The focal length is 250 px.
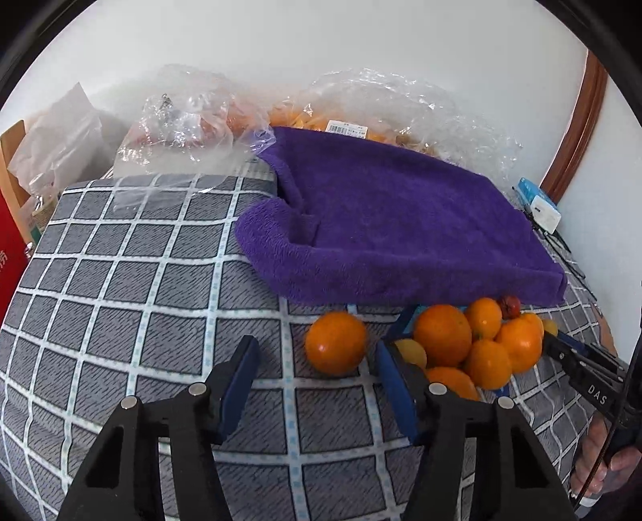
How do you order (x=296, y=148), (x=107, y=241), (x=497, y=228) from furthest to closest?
(x=497, y=228) > (x=296, y=148) > (x=107, y=241)

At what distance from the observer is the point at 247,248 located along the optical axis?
0.430ft

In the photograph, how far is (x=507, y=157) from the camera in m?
0.33

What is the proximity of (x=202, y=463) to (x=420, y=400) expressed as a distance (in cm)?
6.6

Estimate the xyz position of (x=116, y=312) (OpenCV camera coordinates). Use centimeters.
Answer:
(-12.3, 2.0, 11.3)

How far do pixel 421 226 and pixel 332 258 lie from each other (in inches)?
5.33

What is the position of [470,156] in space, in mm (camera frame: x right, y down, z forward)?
(279, -224, 347)

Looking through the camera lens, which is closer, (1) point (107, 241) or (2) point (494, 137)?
(1) point (107, 241)

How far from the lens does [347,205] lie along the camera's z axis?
0.21 m

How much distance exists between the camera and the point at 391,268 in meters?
0.13

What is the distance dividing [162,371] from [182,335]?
0.93 inches

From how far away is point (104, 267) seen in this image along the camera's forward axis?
129 millimetres

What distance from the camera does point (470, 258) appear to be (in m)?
0.20

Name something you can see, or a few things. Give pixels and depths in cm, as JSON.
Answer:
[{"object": "grey checked cloth", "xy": [120, 301], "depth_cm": 11.9}, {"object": "small red fruit", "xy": [510, 307], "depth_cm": 16.1}, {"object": "lone orange", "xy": [336, 343], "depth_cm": 11.0}]

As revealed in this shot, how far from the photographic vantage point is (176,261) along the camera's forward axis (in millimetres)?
146

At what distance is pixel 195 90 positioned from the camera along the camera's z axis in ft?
0.69

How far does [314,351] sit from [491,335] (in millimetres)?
121

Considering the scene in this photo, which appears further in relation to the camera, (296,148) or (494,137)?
(494,137)
